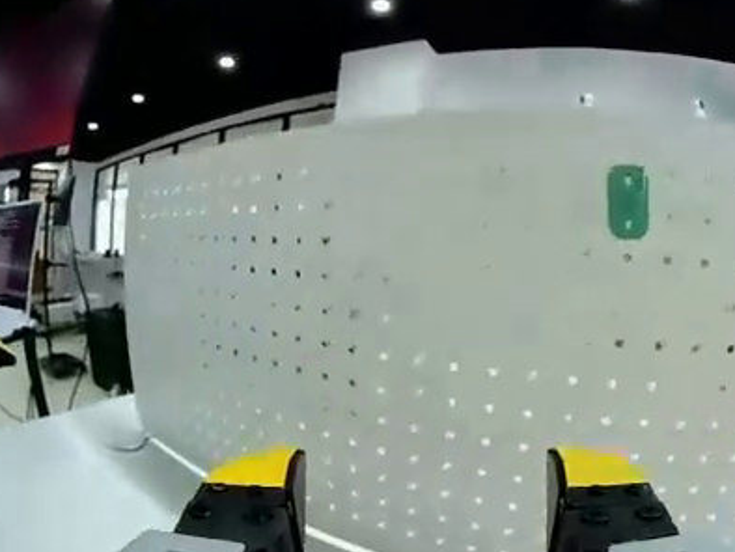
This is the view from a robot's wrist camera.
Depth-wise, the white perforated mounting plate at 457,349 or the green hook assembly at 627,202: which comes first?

The green hook assembly is closest.

